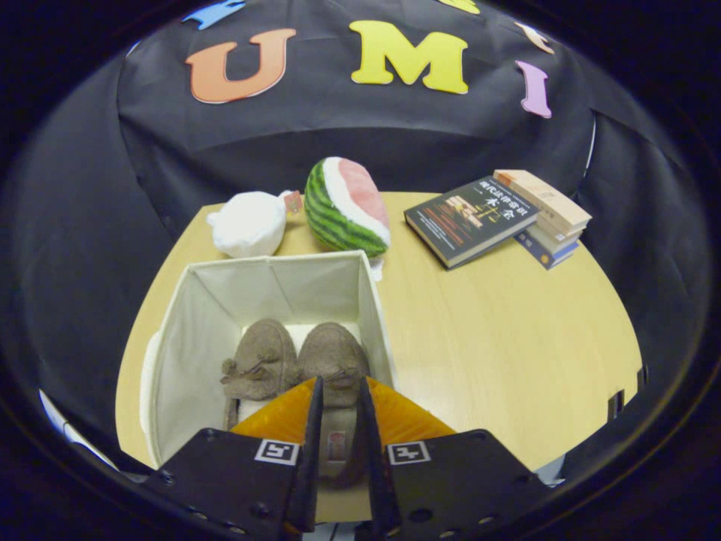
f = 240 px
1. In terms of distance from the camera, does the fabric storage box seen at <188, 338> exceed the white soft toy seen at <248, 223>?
no
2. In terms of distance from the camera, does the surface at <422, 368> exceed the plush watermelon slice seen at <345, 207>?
no
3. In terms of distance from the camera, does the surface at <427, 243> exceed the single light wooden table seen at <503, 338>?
yes
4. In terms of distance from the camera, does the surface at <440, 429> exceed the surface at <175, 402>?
no
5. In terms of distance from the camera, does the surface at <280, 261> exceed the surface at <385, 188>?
no
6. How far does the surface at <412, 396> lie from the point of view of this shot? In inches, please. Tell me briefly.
The depth is 10.7 inches.
